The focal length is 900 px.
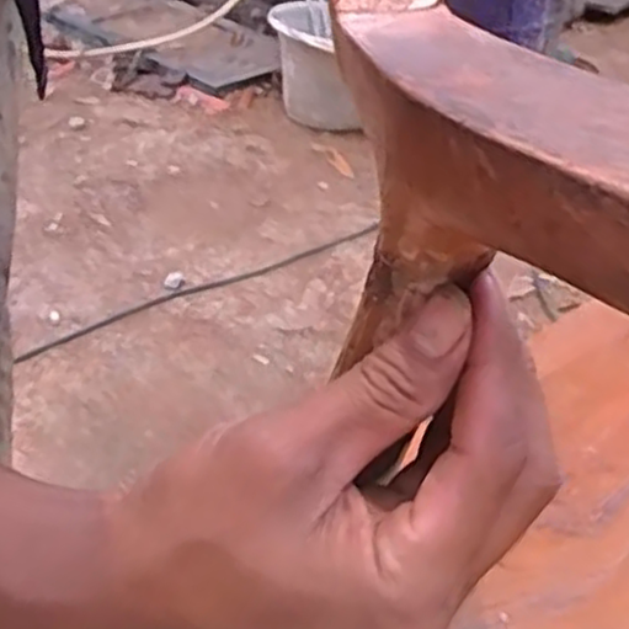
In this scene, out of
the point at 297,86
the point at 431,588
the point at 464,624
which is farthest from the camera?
the point at 297,86

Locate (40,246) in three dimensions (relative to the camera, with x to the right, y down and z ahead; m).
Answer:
(-0.459, -0.110, 1.533)

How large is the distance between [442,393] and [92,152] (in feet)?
5.786

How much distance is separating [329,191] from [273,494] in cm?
150.5

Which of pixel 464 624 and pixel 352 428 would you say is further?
pixel 464 624

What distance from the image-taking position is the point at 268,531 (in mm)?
220

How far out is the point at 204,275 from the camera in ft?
4.815

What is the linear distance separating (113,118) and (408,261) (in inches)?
74.87

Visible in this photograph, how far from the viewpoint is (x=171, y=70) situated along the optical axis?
217.9 cm

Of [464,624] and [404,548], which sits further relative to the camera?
[464,624]

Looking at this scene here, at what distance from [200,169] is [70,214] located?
0.284m

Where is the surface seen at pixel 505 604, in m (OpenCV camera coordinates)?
(0.078, 0.119, 0.356)

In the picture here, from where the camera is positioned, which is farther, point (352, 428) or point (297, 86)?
point (297, 86)

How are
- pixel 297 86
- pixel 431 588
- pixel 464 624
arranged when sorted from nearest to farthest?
pixel 431 588
pixel 464 624
pixel 297 86

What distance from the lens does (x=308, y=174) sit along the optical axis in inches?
70.05

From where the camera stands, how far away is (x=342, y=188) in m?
1.711

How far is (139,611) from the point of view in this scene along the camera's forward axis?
0.235 meters

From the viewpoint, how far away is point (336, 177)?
68.69 inches

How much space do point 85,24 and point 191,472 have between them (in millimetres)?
2505

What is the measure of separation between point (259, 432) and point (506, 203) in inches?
3.55

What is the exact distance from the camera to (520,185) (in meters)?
0.167

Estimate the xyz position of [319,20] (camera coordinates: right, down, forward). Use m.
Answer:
(0.013, -0.639, 2.027)

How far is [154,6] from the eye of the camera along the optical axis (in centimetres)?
262.0
